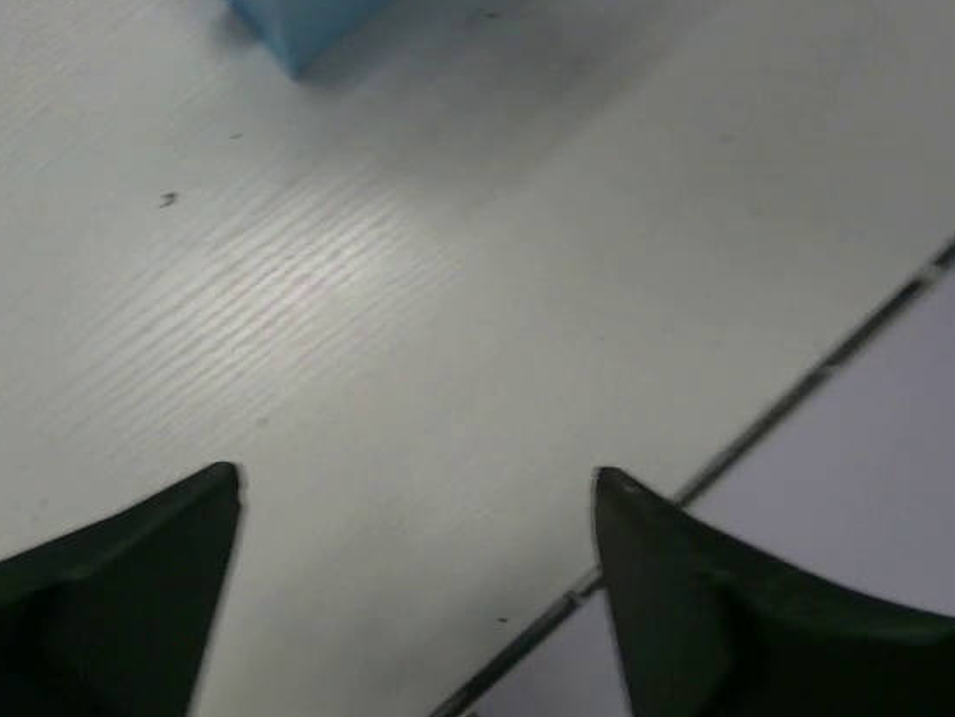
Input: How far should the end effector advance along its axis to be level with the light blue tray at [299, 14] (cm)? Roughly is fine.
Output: 18 centimetres
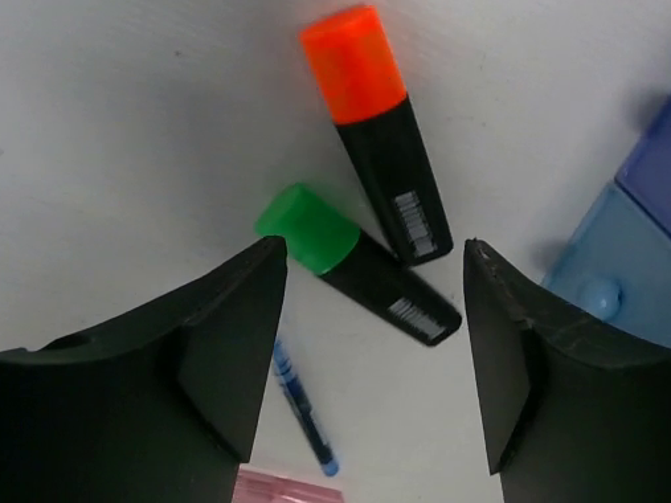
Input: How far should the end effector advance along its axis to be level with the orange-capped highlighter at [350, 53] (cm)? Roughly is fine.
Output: 6 centimetres
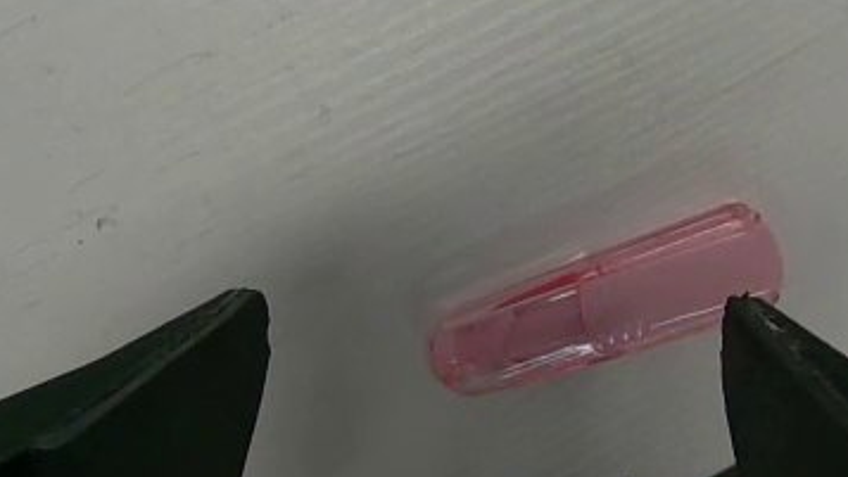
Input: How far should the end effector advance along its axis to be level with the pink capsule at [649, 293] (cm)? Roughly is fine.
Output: 4 centimetres
